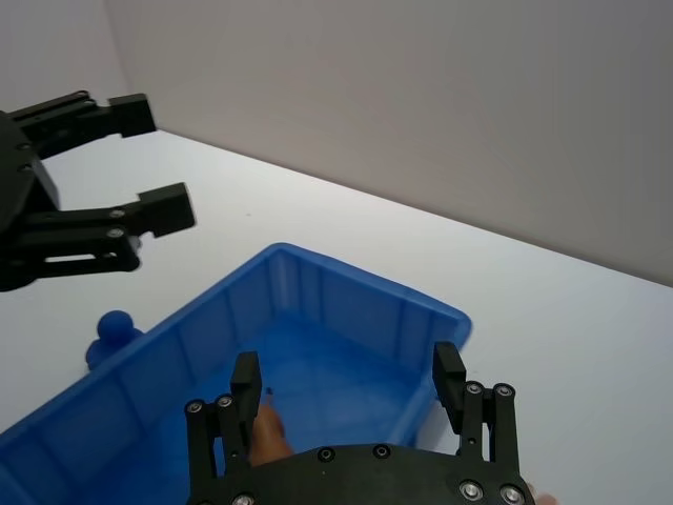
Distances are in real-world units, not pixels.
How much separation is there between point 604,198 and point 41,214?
465 millimetres

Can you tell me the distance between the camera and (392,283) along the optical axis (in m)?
0.32

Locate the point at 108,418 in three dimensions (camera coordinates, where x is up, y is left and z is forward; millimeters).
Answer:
(-104, 142, 258)

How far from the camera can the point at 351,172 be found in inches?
22.99

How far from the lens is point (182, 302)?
412 mm

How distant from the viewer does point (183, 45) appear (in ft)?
2.11

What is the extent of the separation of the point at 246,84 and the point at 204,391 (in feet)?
1.52

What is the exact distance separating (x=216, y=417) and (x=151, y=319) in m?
0.28

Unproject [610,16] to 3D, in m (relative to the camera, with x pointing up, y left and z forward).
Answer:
(0.200, -0.232, 0.347)

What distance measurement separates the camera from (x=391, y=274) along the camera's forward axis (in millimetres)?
439

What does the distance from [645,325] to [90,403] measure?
17.47 inches

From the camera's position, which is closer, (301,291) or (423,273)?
(301,291)

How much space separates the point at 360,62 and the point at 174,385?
405 millimetres

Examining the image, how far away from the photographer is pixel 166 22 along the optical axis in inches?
25.16

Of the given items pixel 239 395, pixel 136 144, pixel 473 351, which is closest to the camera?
pixel 239 395

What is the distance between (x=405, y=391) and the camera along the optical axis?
316mm

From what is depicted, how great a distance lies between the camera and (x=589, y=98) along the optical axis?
15.03 inches

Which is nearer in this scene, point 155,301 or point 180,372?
point 180,372

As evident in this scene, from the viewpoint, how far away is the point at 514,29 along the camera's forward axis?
39.0cm

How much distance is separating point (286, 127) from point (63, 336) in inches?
15.46

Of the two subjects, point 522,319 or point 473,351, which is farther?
point 522,319

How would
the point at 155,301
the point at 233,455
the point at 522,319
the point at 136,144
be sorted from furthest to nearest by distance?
the point at 136,144
the point at 155,301
the point at 522,319
the point at 233,455

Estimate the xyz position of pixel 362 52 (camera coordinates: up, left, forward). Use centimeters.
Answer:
(23.6, -3.2, 48.4)
